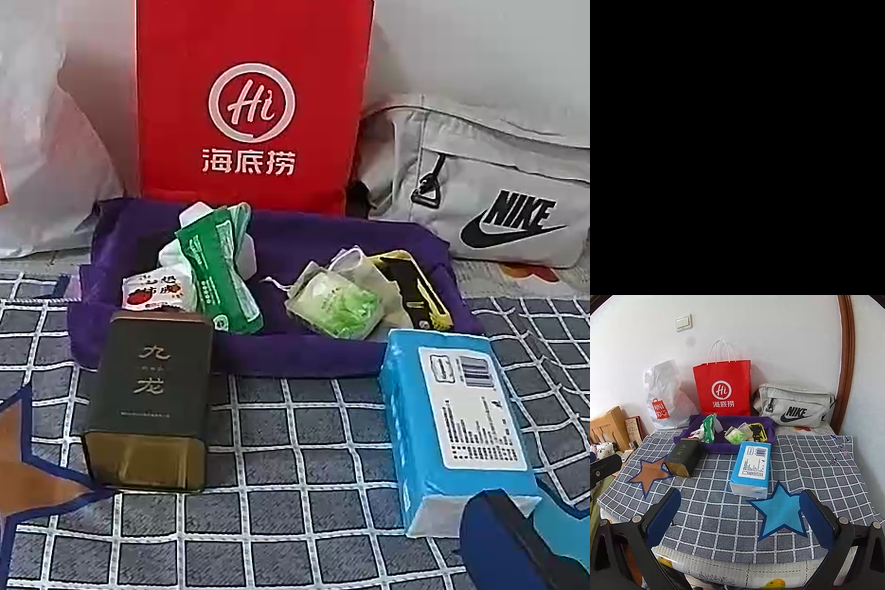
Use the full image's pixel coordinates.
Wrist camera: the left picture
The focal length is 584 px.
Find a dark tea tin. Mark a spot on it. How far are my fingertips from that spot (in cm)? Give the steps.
Where the fingertips would meet: at (229, 483), depth ≈ 13.1 cm
Dark tea tin: at (150, 399), depth ≈ 37.1 cm
Forward = object depth − fingertip depth = 37.1 − 13.1 = 24.0 cm
Right of the fingertips ≈ -5.1 cm
Down from the fingertips ≈ 0.9 cm
Total distance = √(forward² + right² + down²) = √(24.0² + (-5.1)² + 0.9²) = 24.6 cm
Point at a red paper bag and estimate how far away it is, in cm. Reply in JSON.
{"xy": [250, 91], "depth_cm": 53.7}
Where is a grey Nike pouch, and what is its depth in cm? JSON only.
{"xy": [496, 185], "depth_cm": 59.0}
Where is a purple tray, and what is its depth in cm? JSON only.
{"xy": [269, 351], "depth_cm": 46.1}
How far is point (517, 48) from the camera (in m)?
0.623
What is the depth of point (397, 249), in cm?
61.5
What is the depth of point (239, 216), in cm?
51.2
